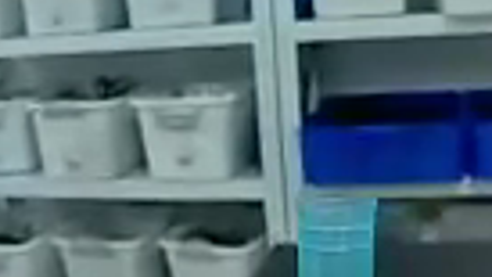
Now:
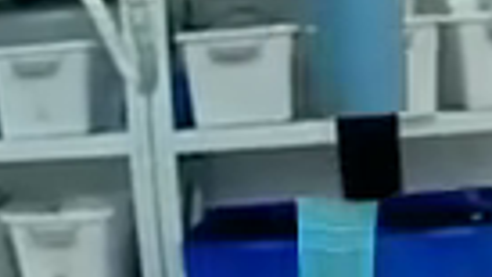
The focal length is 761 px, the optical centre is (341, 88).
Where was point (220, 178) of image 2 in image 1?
[337, 66]
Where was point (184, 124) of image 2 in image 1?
[305, 15]
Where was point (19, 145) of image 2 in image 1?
[148, 34]
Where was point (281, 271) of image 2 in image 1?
[388, 158]
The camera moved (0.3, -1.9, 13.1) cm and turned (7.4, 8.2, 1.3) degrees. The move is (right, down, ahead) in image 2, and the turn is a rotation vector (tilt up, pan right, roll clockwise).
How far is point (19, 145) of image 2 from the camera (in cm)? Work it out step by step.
Same point in image 1: (148, 34)
Lens distortion: too large to triangulate
Depth ≈ 179.4 cm
